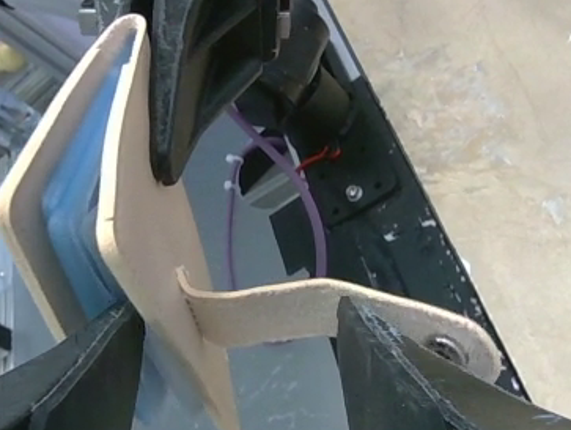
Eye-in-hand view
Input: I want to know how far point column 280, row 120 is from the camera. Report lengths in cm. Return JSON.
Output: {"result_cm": 47.9}
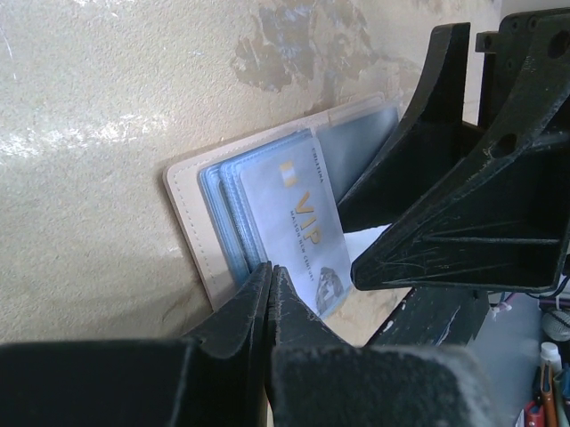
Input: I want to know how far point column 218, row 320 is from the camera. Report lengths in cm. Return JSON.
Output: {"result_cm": 8.7}
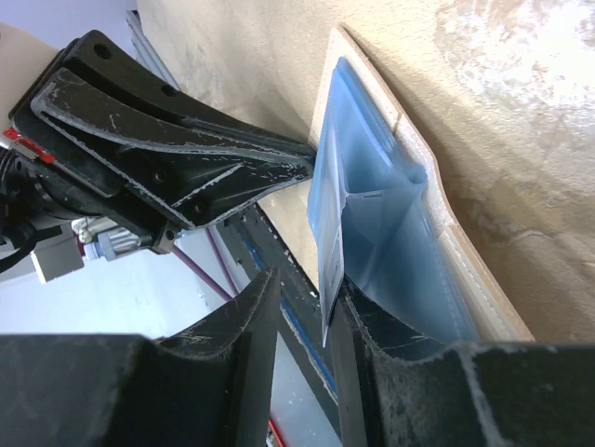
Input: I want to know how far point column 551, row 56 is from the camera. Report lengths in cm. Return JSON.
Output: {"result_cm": 8.4}
